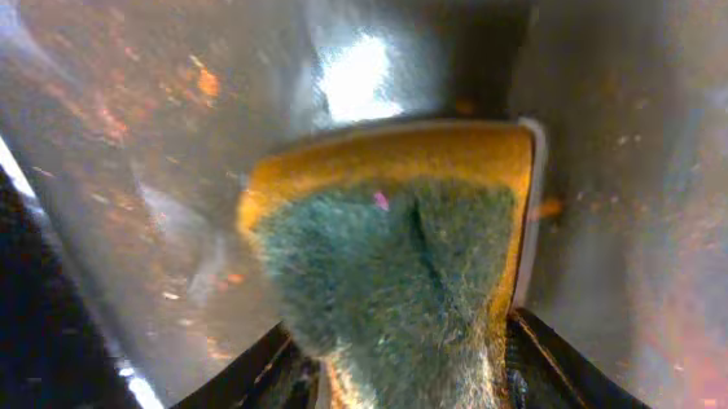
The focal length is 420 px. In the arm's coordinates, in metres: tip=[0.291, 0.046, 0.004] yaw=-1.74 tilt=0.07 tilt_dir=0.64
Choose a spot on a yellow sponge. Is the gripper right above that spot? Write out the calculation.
Yellow sponge: pixel (403, 241)
Where the gripper would land: (409, 328)
Error right in the picture ≈ 0.000 m
Error up in the picture ≈ 0.029 m
Picture right, in the arm's axes = (cos(yaw), sin(yaw)) = (cos(-1.74), sin(-1.74)) = (-0.168, -0.986)
Picture up, in the arm's axes = (-sin(yaw), cos(yaw)) = (0.986, -0.168)
Move = error right * picture right + error up * picture up = 0.000 * (-0.168, -0.986) + 0.029 * (0.986, -0.168) = (0.029, -0.005) m
Target = tip + move = (0.291, 0.046) + (0.029, -0.005) = (0.320, 0.041) m
Distance to move = sqrt(0.029^2 + (-0.005)^2) = 0.029 m
Lined up (within 0.02 m)? 0.029 >= 0.02, so no
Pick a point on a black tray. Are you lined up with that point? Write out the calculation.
Black tray: pixel (648, 137)
Where the gripper would land: (409, 328)
Error right in the picture ≈ 0.048 m
Error up in the picture ≈ 0.043 m
Picture right, in the arm's axes = (cos(yaw), sin(yaw)) = (cos(-1.74), sin(-1.74)) = (-0.168, -0.986)
Picture up, in the arm's axes = (-sin(yaw), cos(yaw)) = (0.986, -0.168)
Move = error right * picture right + error up * picture up = 0.048 * (-0.168, -0.986) + 0.043 * (0.986, -0.168) = (0.034, -0.055) m
Target = tip + move = (0.291, 0.046) + (0.034, -0.055) = (0.325, -0.009) m
Distance to move = sqrt(0.034^2 + (-0.055)^2) = 0.065 m
Lined up (within 0.02 m)? 0.065 >= 0.02, so no
